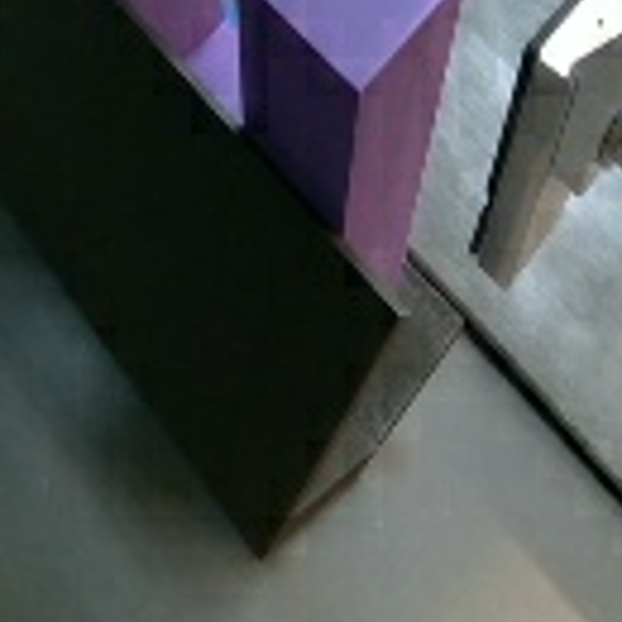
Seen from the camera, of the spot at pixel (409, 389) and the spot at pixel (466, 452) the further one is the spot at pixel (466, 452).
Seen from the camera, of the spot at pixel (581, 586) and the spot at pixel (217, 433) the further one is the spot at pixel (581, 586).
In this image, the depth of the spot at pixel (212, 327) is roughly 6 inches.
